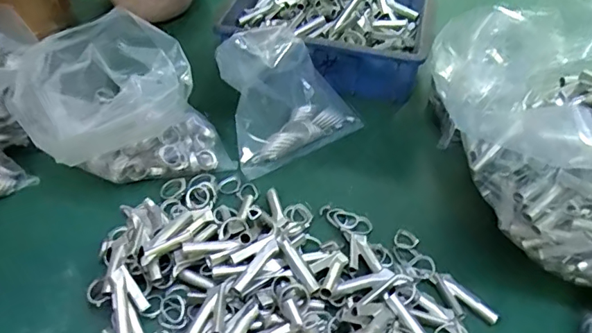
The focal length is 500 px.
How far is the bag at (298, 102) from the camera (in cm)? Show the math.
Opposite edges: (246, 30), (305, 155)
Actual size ≈ 13.7 cm
Apparent size = sqrt((305 - 246)^2 + (155 - 30)^2) = 138 px
Depth = focal length * actual size / apparent size = 500 * 13.7 / 138 = 49.6 cm
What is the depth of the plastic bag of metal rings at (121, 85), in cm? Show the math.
Opposite edges: (112, 10), (189, 175)
Actual size ≈ 17.4 cm
Apparent size = sqrt((189 - 112)^2 + (175 - 10)^2) = 182 px
Depth = focal length * actual size / apparent size = 500 * 17.4 / 182 = 47.8 cm
